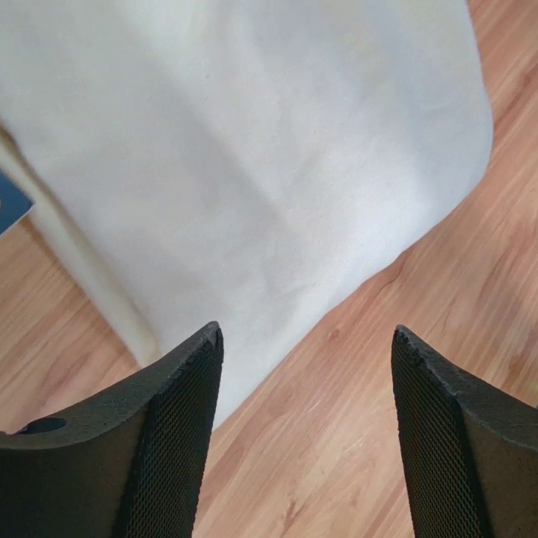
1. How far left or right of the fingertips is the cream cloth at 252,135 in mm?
22 to the left
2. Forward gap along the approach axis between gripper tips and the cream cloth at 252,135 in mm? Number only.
83
